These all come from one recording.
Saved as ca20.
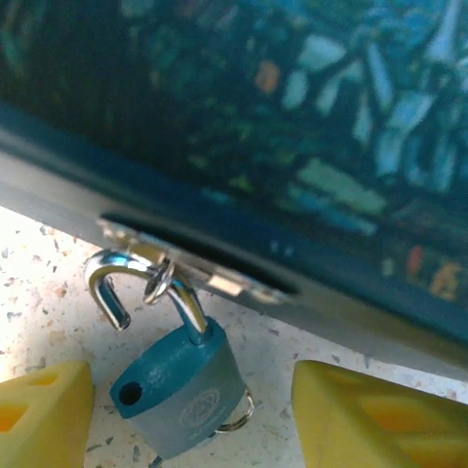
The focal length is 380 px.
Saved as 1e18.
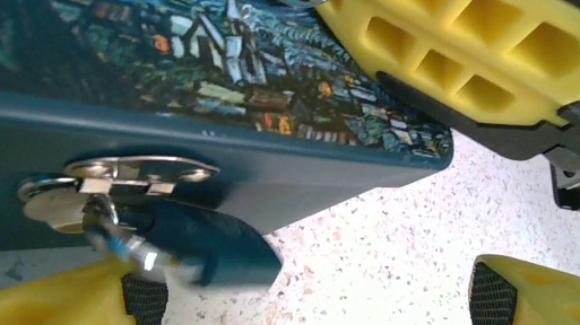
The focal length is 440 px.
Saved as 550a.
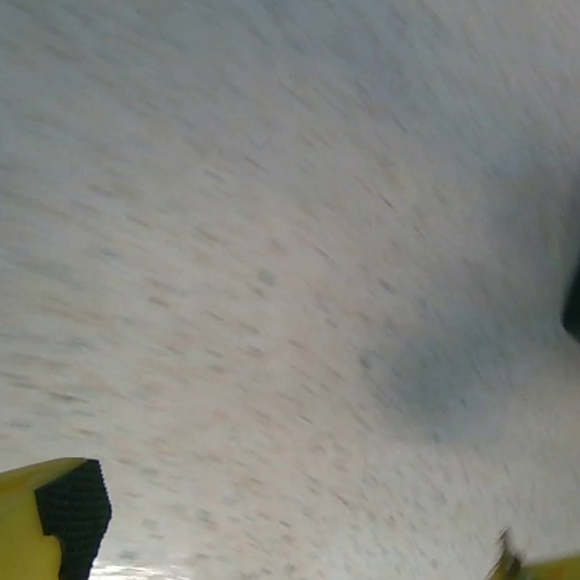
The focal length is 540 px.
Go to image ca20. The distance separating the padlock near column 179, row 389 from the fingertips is 2.6 cm.
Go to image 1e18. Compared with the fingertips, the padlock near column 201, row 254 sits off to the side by 1.9 cm left.
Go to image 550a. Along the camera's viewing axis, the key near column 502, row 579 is 18.8 cm out.
